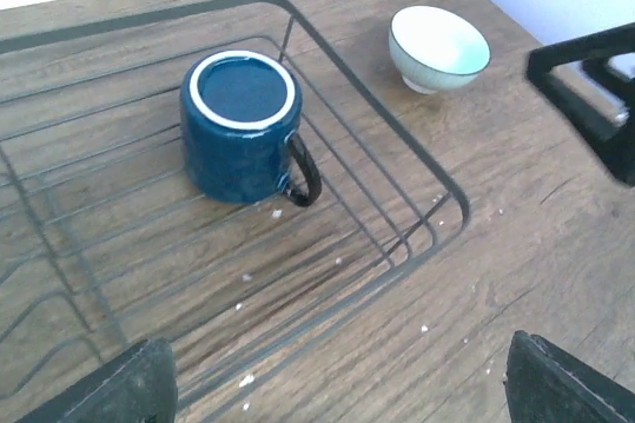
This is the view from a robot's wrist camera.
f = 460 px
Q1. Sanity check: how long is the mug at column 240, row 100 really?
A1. 11.3 cm.

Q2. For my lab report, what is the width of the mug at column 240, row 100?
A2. 8.0 cm.

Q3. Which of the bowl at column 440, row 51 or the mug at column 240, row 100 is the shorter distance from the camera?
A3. The mug.

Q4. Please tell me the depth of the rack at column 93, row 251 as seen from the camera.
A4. 33.6 cm.

